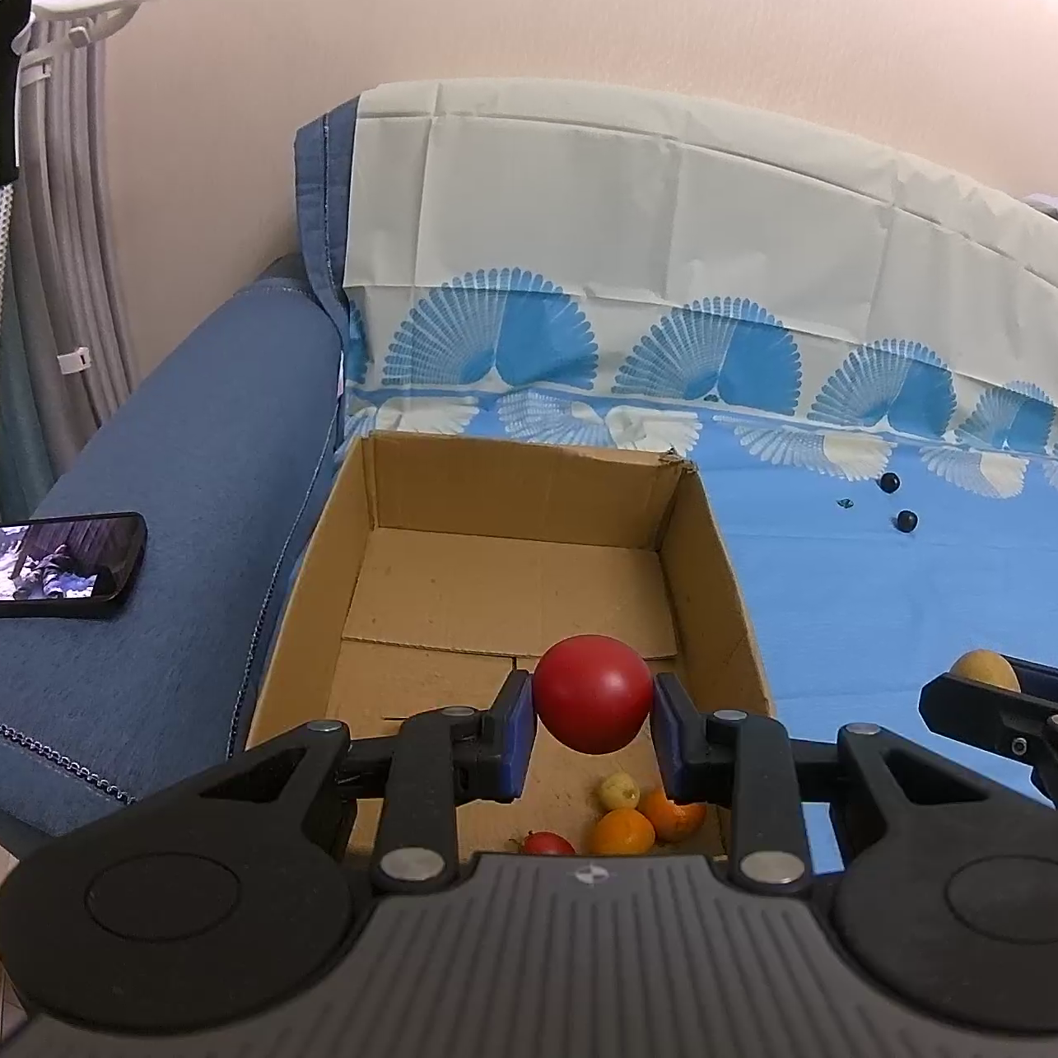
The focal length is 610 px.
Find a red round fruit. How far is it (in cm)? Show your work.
Pixel: (593, 687)
Opposite edges: (539, 661), (643, 723)
Apparent size = sqrt((643 - 539)^2 + (723 - 661)^2) = 121 px
Physical size: about 2.9 cm
Distance = focal length * physical size / apparent size = 610 * 2.9 / 121 = 14.6 cm
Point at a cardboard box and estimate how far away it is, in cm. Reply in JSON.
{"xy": [455, 557], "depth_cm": 52.3}
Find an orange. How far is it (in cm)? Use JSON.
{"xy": [624, 832], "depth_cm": 32.9}
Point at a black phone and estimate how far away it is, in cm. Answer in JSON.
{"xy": [76, 565], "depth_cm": 26.1}
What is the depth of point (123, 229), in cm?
69.1
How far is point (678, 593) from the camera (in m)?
0.51
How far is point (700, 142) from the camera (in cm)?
64.0
